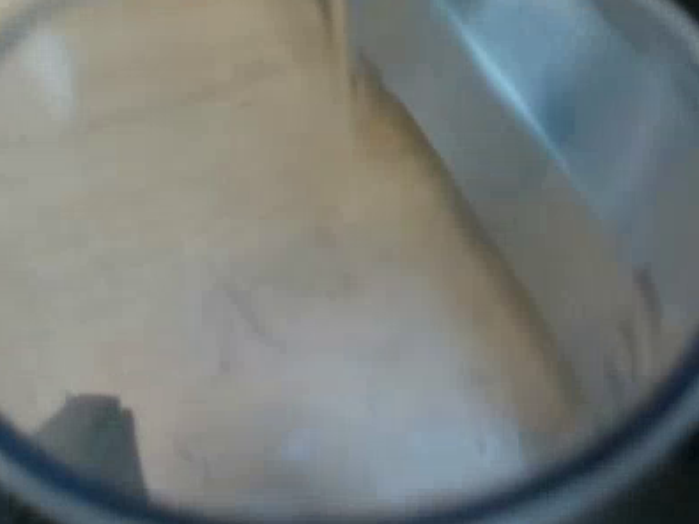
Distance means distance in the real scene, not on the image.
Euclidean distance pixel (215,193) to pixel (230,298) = 1 inch
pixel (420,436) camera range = 7 inches
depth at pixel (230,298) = 8 inches
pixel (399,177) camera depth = 8 inches
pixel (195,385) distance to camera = 7 inches
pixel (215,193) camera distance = 8 inches
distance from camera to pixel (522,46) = 7 inches
